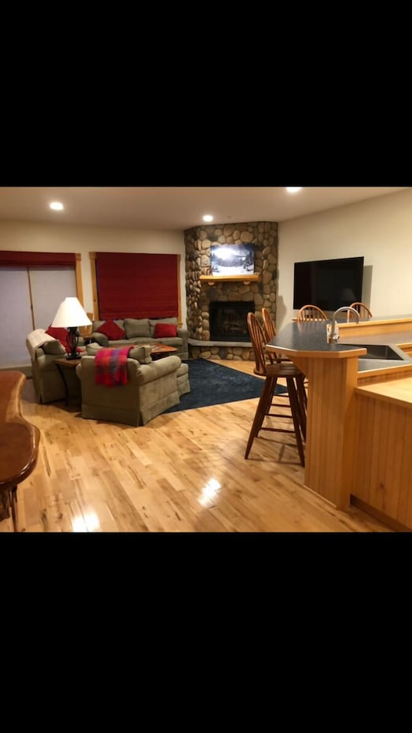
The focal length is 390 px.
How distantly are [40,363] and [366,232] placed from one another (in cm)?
466

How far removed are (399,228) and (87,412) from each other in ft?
14.5

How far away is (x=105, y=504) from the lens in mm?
2399

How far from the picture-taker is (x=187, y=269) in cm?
763

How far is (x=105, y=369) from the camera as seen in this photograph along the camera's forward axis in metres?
3.84

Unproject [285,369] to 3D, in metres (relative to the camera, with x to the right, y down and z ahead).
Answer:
(0.59, 0.02, 2.87)

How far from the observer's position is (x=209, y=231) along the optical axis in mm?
7044

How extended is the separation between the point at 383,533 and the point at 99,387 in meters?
2.92

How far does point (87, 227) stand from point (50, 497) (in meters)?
5.53

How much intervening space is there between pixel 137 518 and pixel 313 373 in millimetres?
1362

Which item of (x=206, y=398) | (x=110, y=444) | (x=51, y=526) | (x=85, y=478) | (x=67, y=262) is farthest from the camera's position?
(x=67, y=262)

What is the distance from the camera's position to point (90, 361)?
3969 millimetres

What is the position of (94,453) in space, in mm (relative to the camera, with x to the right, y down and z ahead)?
(-931, 722, 3218)

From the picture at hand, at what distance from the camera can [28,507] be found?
2397mm

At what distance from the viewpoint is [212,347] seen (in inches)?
292

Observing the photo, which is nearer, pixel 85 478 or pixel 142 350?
pixel 85 478

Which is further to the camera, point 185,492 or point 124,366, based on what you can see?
point 124,366

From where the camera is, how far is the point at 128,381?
3816 mm

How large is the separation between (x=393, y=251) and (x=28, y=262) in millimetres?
5535

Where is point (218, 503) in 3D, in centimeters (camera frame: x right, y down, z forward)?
(8, 85, 239)

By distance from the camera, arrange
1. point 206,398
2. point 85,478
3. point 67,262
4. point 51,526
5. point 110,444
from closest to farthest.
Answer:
point 51,526
point 85,478
point 110,444
point 206,398
point 67,262

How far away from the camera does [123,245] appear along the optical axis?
7.18 m

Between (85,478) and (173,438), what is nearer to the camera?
(85,478)
